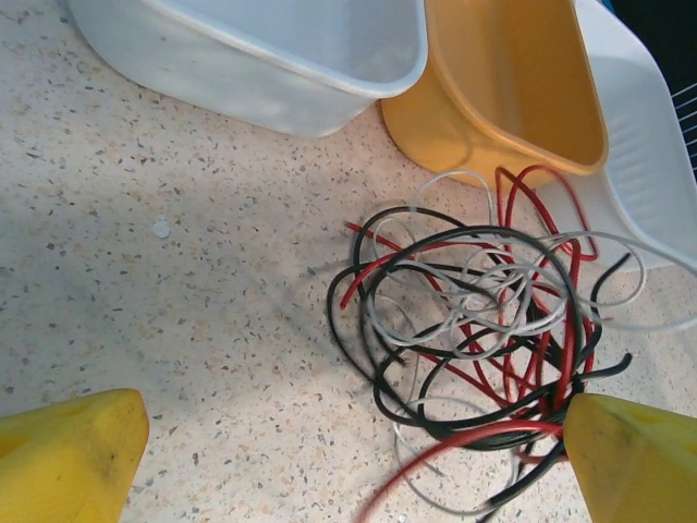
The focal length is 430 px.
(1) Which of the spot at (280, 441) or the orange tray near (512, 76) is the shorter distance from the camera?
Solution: the spot at (280, 441)
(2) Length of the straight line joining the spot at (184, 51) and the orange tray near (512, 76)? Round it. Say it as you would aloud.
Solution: twenty-nine centimetres
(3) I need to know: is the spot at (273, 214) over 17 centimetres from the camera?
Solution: yes
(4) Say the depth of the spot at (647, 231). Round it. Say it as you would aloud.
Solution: thirty-nine centimetres
